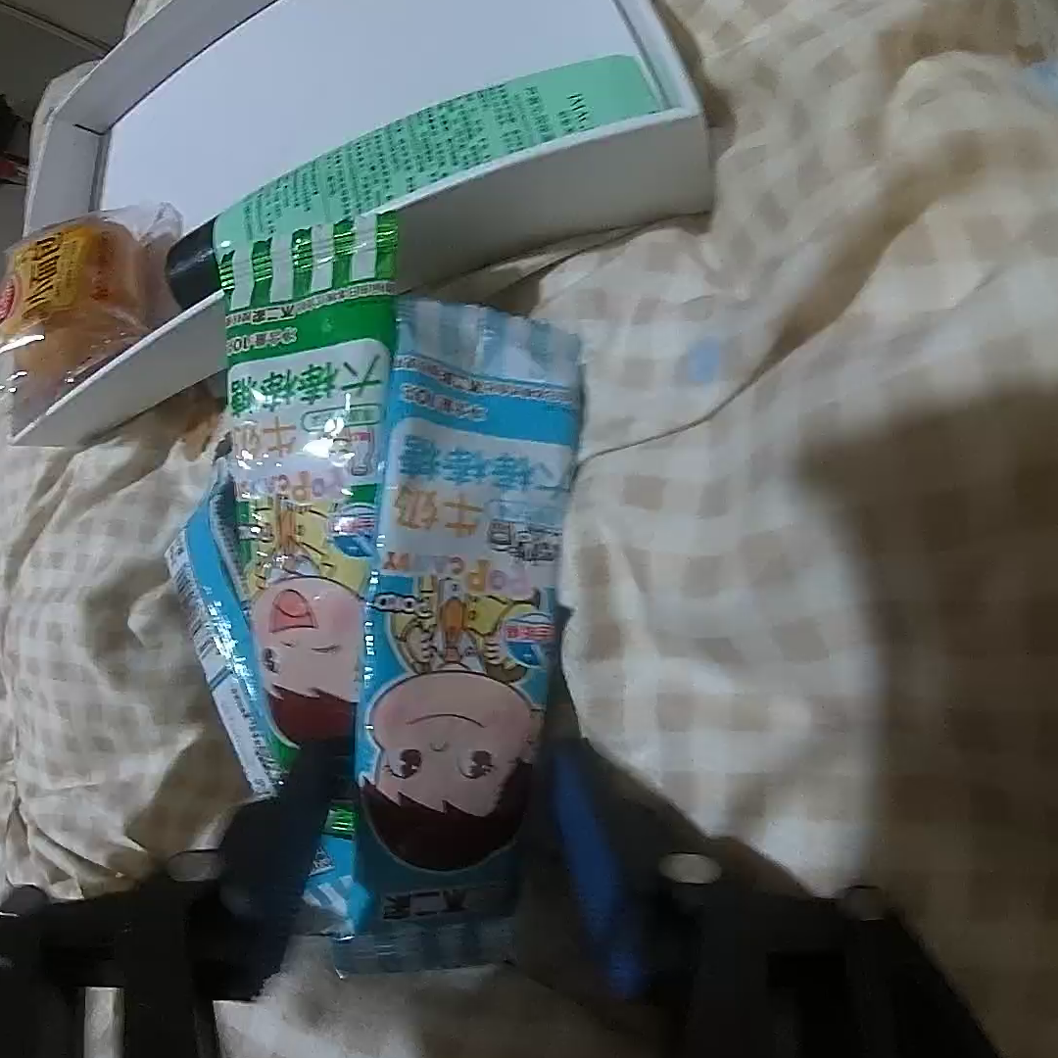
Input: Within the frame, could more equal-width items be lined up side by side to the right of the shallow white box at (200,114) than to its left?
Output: Yes
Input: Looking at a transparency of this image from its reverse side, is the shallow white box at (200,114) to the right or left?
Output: Right
